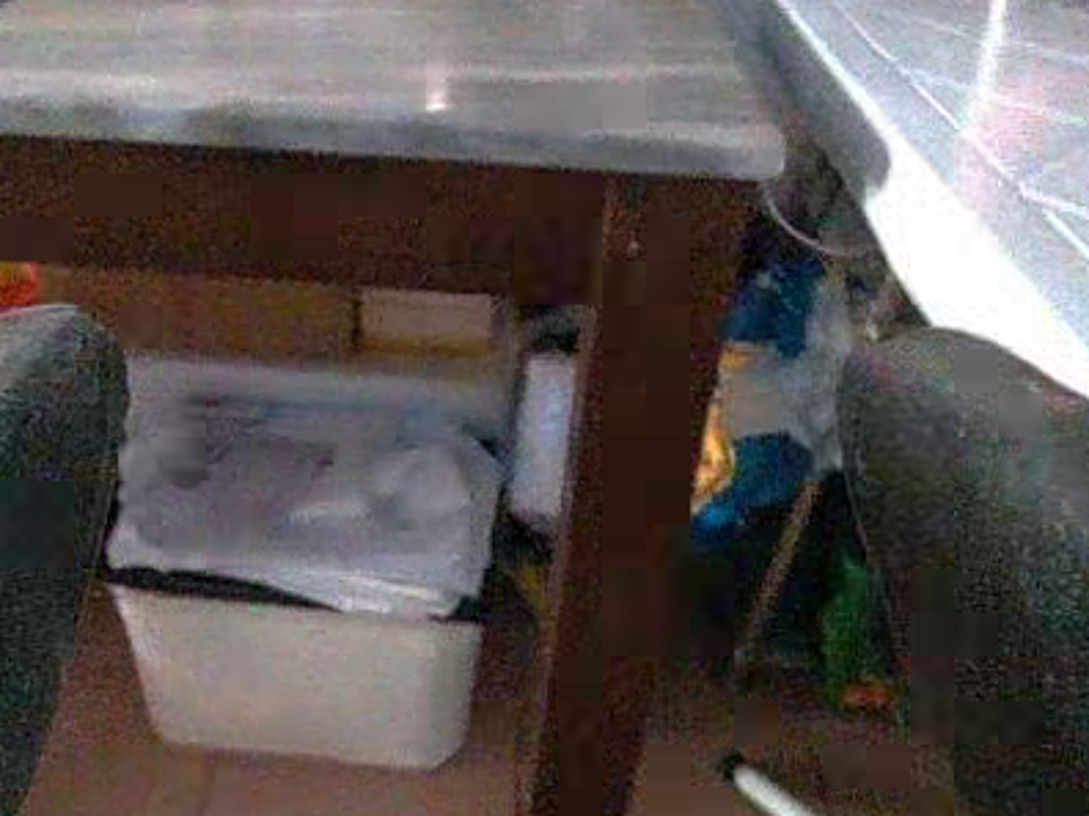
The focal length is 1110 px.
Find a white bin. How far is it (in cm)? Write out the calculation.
Pixel: (367, 690)
Edges: (139, 665), (467, 699)
Size in the image = sqrt((467 - 139)**2 + (699 - 665)**2) = 330 px
Real size ~ 28.2 cm
Depth = focal length * real size / size in the image = 1110 * 28.2 / 330 = 94.9 cm
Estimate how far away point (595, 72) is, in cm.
49.8
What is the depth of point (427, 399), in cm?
102.2
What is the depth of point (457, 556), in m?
0.873
